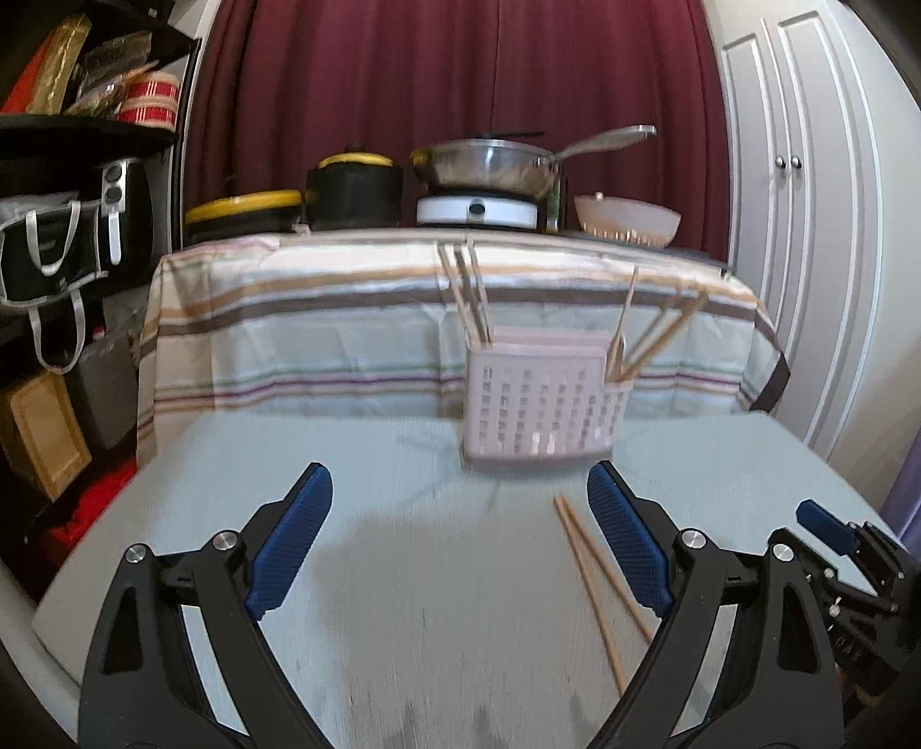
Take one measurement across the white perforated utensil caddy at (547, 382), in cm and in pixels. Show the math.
True span ≈ 14.6 cm
Edges: (546, 461), (549, 329)
Apparent span = sqrt((549 - 546)^2 + (461 - 329)^2) = 132 px
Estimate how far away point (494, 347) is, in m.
0.327
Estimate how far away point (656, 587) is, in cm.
6.1
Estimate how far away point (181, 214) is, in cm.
70.9
